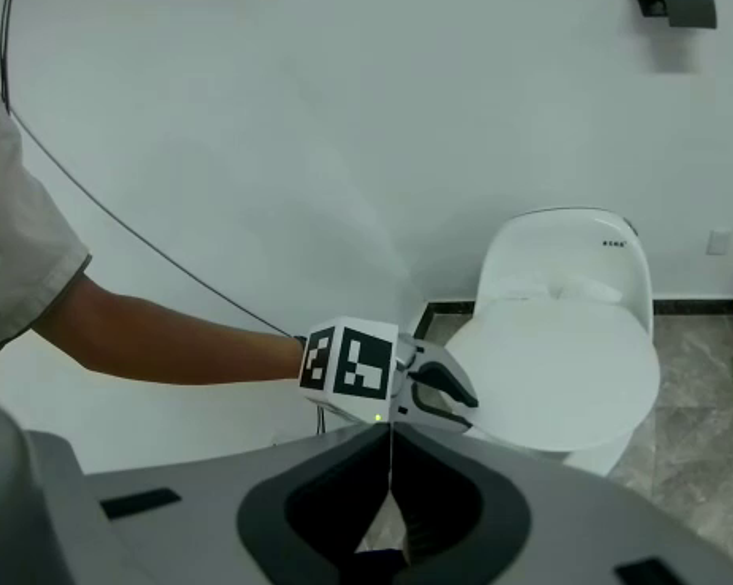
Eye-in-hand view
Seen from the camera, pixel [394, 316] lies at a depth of 103.8 cm.
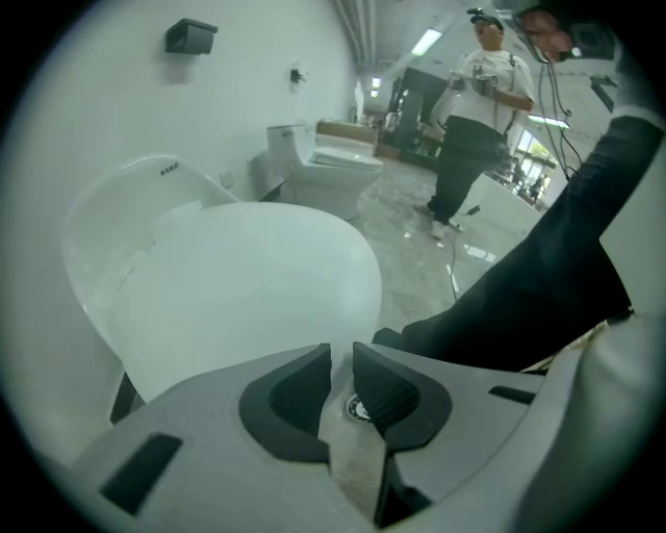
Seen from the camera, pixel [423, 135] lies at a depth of 291.0 cm.
